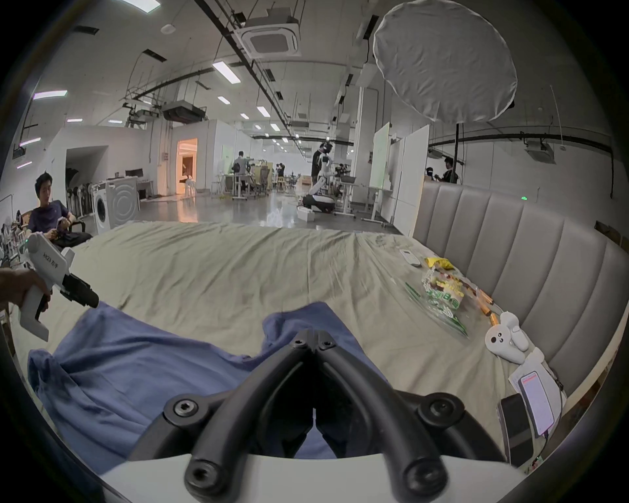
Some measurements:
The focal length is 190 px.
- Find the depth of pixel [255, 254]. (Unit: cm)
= 62
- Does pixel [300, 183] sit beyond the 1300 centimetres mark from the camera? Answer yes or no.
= no
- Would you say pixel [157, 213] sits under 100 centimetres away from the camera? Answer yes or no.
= no
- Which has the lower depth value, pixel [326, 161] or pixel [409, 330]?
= pixel [409, 330]
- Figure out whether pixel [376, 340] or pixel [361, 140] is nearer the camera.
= pixel [376, 340]
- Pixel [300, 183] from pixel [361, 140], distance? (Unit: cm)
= 271
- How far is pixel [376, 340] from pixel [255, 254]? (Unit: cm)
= 47
